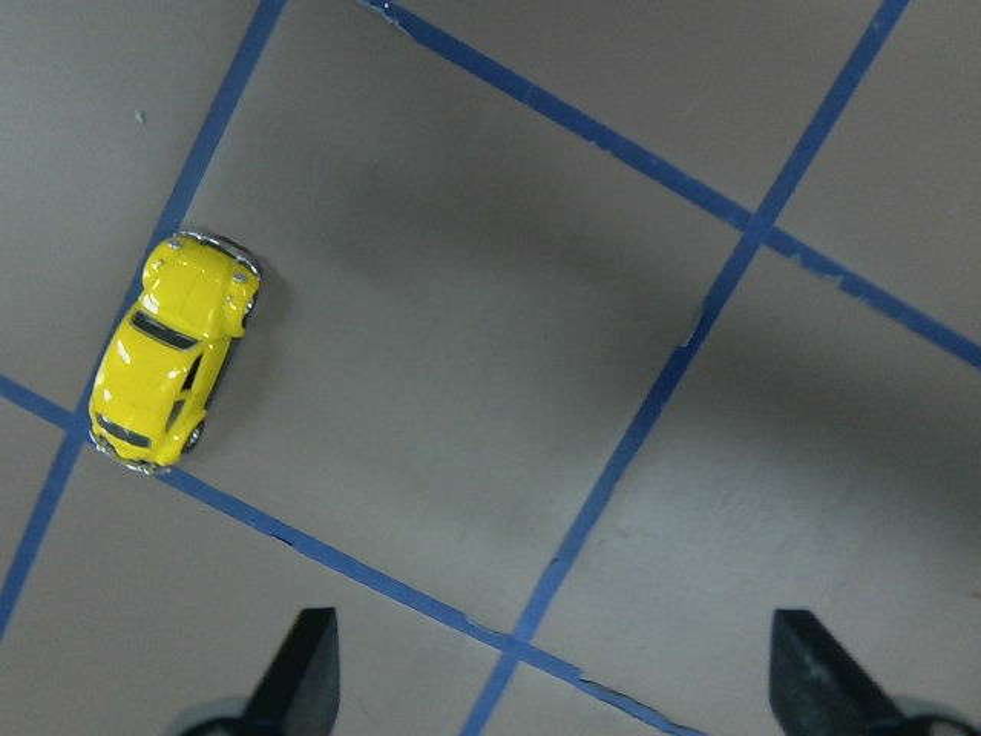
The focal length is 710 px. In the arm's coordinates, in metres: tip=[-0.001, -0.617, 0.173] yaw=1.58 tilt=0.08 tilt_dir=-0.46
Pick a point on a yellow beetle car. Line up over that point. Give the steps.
Yellow beetle car: at (172, 345)
Where the gripper would land: (534, 426)
Offset right in the image ≈ -0.155 m
Offset up in the image ≈ 0.042 m
Image right, in the arm's axes = (cos(yaw), sin(yaw)) = (cos(1.58), sin(1.58)) = (-0.009, 1.000)
Image up, in the arm's axes = (-sin(yaw), cos(yaw)) = (-1.000, -0.009)
Move = offset right * image right + offset up * image up = -0.155 * (-0.009, 1.000) + 0.042 * (-1.000, -0.009) = (-0.041, -0.155) m
Target = tip + move = (-0.001, -0.617) + (-0.041, -0.155) = (-0.042, -0.772) m
Distance to move = sqrt((-0.041)^2 + (-0.155)^2) = 0.160 m
Lined up before the move (within 0.02 m)? 0.160 >= 0.02, so no
